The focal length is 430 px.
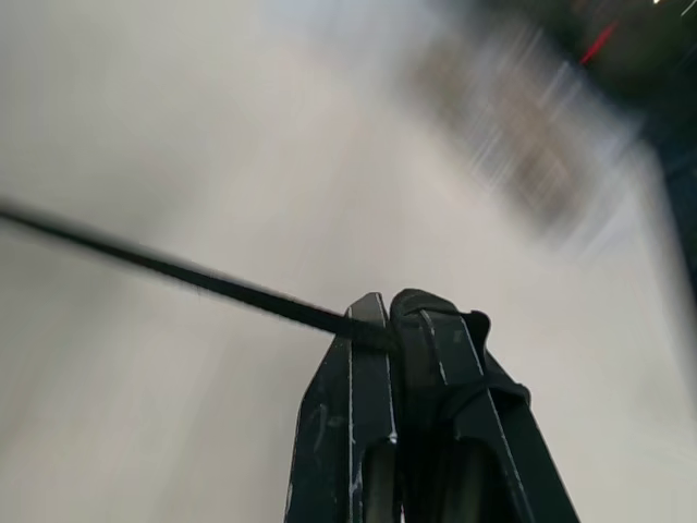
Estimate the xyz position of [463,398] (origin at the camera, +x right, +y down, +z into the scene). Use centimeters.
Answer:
(1.7, 1.9, 6.1)

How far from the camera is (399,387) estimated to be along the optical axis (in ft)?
0.220

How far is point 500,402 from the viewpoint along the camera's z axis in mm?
63

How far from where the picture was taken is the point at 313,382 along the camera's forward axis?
6.8 cm

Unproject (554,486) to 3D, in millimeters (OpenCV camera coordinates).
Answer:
(27, 29, 54)

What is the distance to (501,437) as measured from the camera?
0.186 feet

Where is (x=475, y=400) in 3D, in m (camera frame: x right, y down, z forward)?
(0.018, 0.019, 0.060)

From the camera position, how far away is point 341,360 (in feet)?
0.228

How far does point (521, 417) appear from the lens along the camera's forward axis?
0.201ft

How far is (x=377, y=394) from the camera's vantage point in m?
0.063

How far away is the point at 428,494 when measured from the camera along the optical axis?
62mm

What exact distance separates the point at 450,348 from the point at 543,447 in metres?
0.019

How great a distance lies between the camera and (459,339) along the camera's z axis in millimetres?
70
